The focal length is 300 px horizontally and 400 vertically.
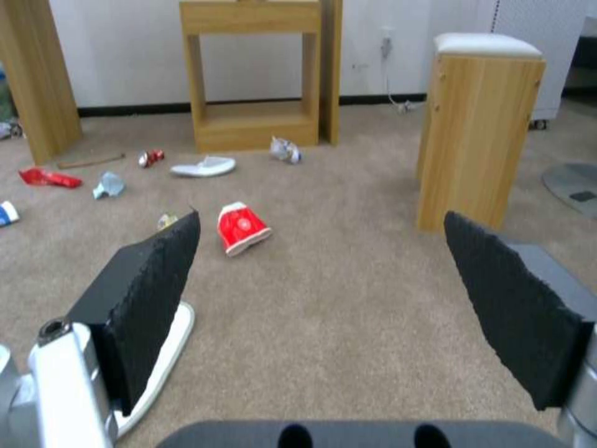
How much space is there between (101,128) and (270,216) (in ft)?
4.179

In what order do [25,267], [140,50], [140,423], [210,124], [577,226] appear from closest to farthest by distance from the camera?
1. [140,423]
2. [25,267]
3. [577,226]
4. [210,124]
5. [140,50]

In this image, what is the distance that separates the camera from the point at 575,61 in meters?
2.064

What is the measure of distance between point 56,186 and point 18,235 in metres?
0.286

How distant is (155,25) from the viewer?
1.742 meters

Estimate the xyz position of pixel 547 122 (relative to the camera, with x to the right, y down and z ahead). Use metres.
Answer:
(1.531, -0.464, 1.823)

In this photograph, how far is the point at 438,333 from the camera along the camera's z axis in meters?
0.665

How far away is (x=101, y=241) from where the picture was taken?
35.20 inches

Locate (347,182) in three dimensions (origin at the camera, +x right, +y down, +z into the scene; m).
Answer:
(0.192, -0.121, 1.198)

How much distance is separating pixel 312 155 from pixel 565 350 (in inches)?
52.68

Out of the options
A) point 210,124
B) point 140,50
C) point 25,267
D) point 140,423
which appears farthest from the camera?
point 140,50

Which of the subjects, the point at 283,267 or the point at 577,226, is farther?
the point at 577,226

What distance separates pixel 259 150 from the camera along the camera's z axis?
1433 mm

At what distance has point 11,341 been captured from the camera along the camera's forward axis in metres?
0.636

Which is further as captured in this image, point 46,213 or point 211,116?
point 211,116

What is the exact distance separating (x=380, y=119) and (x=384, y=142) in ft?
1.119

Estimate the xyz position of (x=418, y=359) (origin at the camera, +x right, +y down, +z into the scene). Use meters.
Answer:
(0.246, 0.212, 0.615)

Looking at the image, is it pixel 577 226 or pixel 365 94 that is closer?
pixel 577 226

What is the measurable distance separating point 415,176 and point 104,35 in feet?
5.930

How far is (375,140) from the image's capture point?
1549 mm

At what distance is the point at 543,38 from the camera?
4.772ft

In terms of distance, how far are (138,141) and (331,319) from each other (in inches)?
51.85

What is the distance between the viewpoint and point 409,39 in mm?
1981
